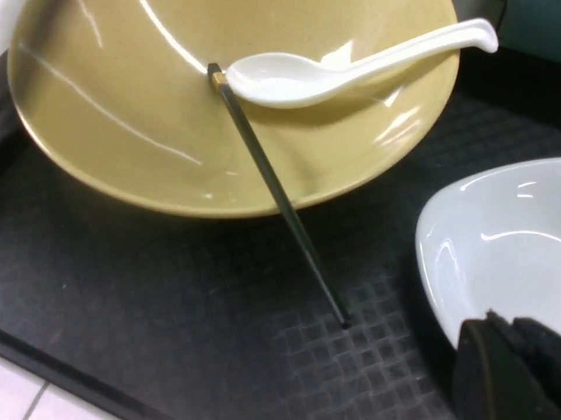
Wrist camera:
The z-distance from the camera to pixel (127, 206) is 33.0 cm.
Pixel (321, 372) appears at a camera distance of 26.9 cm.
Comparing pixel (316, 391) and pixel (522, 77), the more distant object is pixel (522, 77).
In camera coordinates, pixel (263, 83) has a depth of 30.9 cm.
